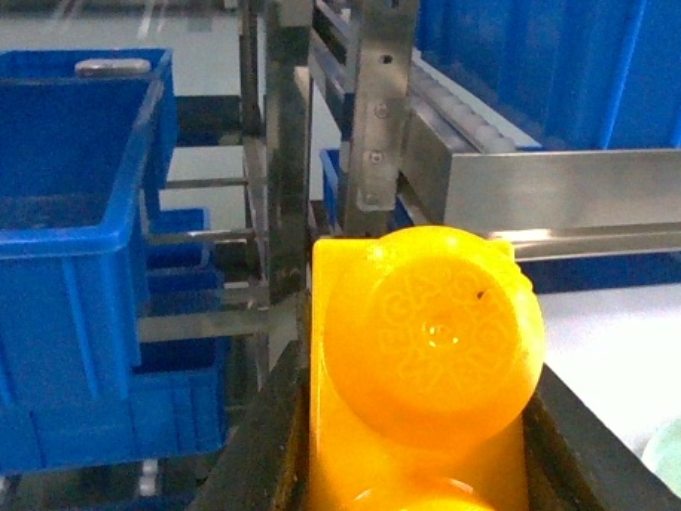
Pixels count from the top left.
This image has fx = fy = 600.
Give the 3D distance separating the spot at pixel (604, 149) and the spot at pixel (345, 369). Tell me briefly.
Just about 18.7 inches.
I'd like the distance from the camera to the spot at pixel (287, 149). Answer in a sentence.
The spot at pixel (287, 149) sits about 22.1 inches away.
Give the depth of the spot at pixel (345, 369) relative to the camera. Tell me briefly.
Approximately 3.0 inches.
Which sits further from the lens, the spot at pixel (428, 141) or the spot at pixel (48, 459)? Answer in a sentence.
The spot at pixel (48, 459) is the more distant one.
